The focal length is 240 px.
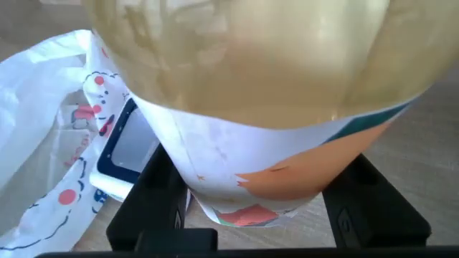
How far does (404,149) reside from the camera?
0.224 meters

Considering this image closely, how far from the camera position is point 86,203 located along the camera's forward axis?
234 millimetres

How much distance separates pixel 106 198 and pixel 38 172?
0.126 metres

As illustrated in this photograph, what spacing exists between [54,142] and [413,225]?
15.91 inches

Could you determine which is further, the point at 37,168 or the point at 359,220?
the point at 37,168

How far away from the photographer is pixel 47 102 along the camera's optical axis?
345 mm

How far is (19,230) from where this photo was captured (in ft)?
0.651

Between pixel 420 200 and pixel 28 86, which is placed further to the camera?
pixel 28 86

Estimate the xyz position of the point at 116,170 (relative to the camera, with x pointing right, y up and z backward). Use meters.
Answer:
(-0.106, -0.040, -0.222)

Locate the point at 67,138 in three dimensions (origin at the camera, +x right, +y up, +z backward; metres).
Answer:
(-0.231, -0.015, -0.335)

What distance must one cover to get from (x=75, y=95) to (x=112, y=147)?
185 millimetres

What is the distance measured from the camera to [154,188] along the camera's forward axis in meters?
0.081

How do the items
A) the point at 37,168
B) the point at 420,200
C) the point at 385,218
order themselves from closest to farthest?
1. the point at 385,218
2. the point at 420,200
3. the point at 37,168

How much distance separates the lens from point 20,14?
0.593 metres

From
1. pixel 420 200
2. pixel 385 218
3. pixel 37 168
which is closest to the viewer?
pixel 385 218

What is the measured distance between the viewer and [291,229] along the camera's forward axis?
0.211 meters

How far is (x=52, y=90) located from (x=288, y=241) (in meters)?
0.378

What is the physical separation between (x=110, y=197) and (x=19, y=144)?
17.5cm

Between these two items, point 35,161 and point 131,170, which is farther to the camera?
point 35,161

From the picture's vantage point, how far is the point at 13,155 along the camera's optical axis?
1.042ft

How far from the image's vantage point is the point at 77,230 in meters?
0.234

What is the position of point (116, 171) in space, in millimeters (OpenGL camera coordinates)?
(-106, -41, -221)

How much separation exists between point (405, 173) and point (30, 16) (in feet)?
2.800
